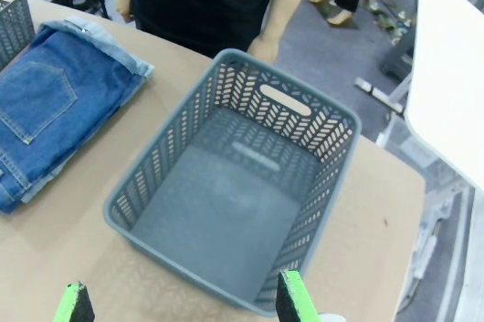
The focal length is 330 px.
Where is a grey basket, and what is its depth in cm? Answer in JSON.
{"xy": [226, 200], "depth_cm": 49.1}
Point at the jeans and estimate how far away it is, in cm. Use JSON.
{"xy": [23, 125], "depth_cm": 43.8}
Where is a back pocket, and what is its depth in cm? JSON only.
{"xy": [33, 93], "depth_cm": 46.3}
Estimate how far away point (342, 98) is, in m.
1.729
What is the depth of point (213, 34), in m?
0.705
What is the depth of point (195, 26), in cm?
69.6
